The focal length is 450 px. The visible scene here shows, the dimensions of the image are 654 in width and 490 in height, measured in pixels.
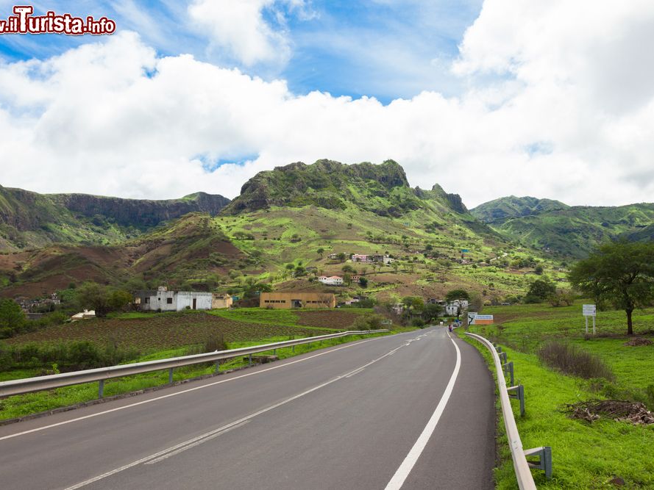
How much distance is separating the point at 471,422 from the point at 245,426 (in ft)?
14.0

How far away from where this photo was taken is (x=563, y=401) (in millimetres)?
9373

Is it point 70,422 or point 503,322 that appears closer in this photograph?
point 70,422

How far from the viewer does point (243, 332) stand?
60.5 m

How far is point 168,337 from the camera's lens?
59476 millimetres

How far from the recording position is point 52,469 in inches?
239

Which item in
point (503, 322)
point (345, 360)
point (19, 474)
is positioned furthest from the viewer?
point (503, 322)

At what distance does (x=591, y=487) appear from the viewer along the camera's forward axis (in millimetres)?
4880

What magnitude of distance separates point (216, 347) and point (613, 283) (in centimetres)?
3251

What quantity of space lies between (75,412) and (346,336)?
3177cm

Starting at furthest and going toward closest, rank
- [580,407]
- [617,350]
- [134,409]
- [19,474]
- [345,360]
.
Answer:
[617,350] > [345,360] > [134,409] > [580,407] > [19,474]

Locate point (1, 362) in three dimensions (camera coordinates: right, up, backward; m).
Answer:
(-31.56, -11.46, -43.76)

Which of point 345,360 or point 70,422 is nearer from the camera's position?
point 70,422

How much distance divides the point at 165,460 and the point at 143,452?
697 millimetres

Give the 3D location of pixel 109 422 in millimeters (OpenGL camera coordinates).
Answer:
(-4362, -3573, -9037)

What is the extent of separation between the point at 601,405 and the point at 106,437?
933cm

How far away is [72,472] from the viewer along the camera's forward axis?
232 inches

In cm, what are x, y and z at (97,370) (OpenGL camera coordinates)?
(-591, -325, -1159)

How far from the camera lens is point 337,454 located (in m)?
6.48

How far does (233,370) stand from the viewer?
1750 cm

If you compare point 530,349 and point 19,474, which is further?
point 530,349

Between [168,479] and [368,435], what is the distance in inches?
131

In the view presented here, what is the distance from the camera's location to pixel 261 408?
9.88 m
